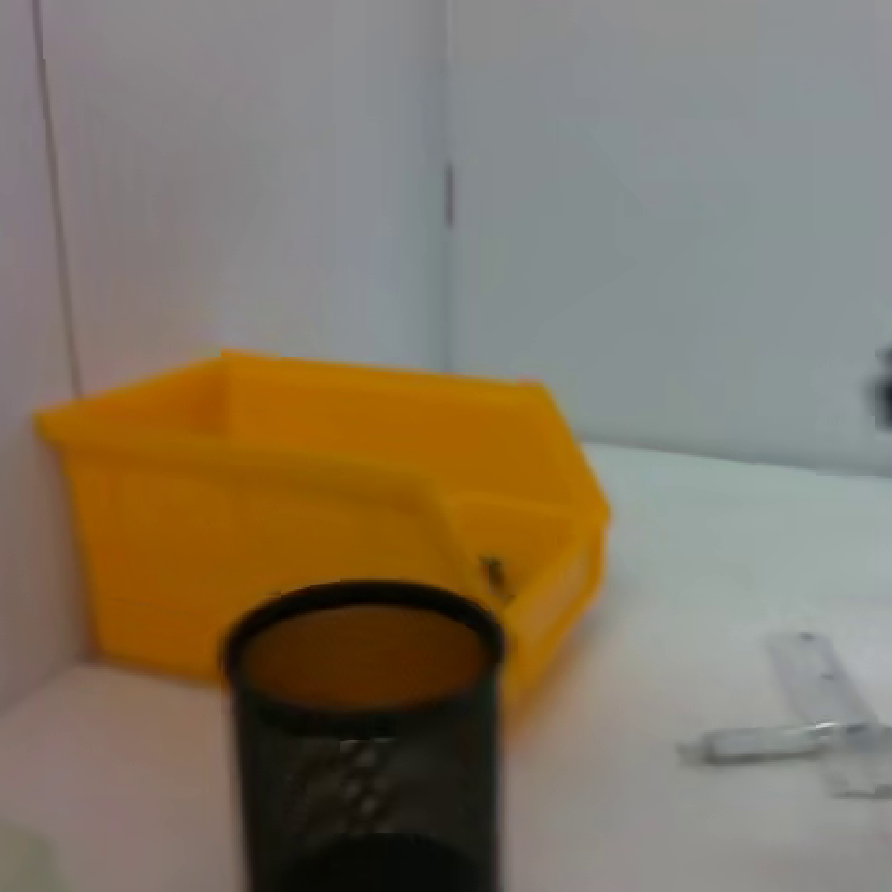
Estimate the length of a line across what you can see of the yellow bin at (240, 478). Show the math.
True size ~ 23.6 cm
Edge pixels: (74, 506), (603, 542)
Size in pixels = sqrt((603 - 74)**2 + (542 - 506)**2) = 530 px
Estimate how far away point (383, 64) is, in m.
0.737
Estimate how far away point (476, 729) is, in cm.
31.0
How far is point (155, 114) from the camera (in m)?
0.530
